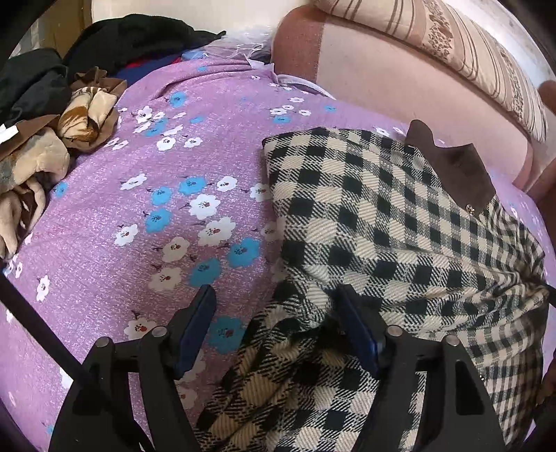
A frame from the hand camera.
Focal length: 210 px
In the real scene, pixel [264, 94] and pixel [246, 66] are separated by 0.103 meters, point to point.
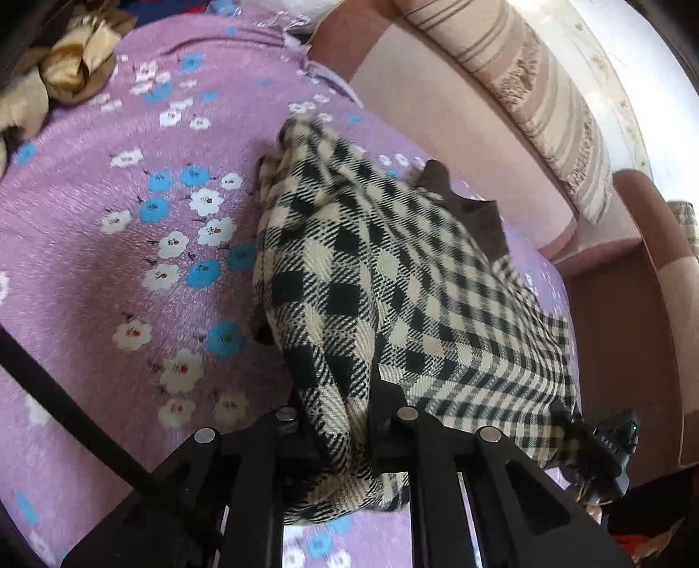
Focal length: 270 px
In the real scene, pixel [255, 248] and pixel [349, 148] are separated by 0.110 meters, point to point.
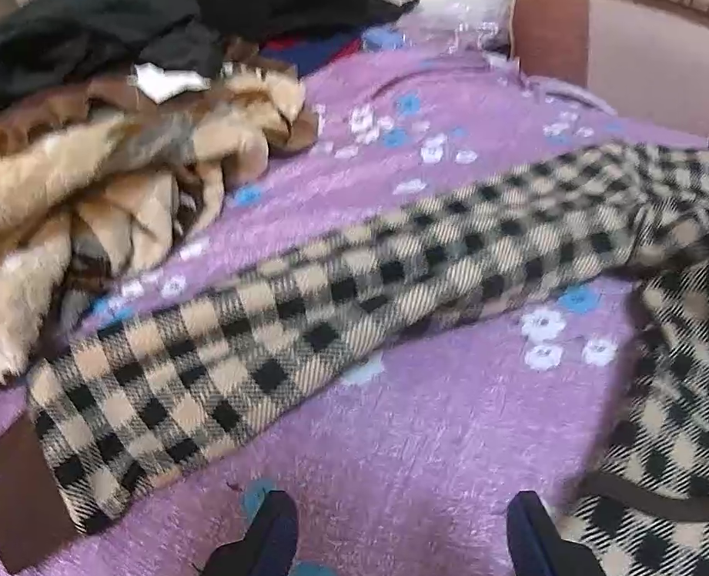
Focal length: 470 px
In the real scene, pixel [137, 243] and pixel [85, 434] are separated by 0.164 meters, point to point.
